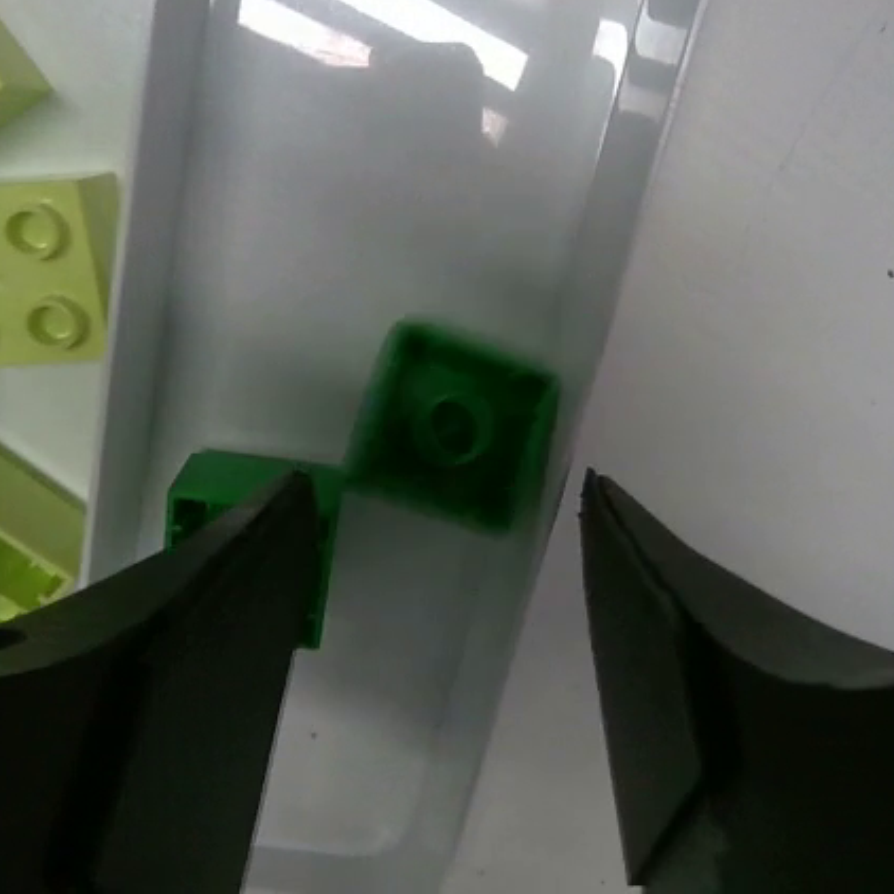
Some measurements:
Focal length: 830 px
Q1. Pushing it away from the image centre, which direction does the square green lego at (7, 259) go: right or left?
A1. left

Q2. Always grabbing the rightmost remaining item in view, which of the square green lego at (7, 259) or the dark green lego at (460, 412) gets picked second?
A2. the square green lego

